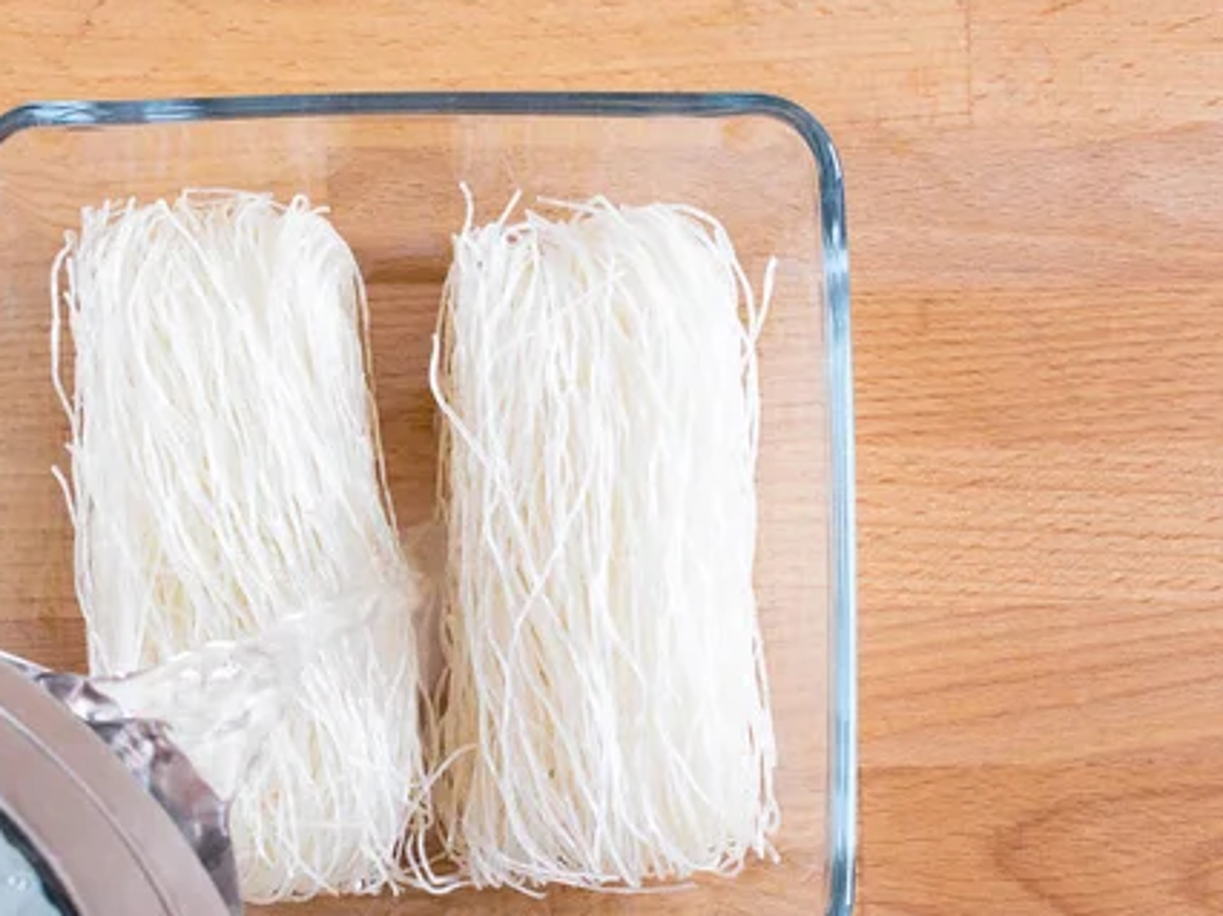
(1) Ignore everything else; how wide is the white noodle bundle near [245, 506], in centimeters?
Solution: around 7.1cm
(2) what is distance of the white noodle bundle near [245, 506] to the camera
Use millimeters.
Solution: around 671mm
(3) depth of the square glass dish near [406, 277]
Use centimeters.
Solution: around 70.0cm
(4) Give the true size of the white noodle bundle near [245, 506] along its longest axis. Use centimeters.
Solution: around 16.3cm
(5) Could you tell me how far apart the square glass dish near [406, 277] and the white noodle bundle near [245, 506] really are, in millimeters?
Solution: around 72mm
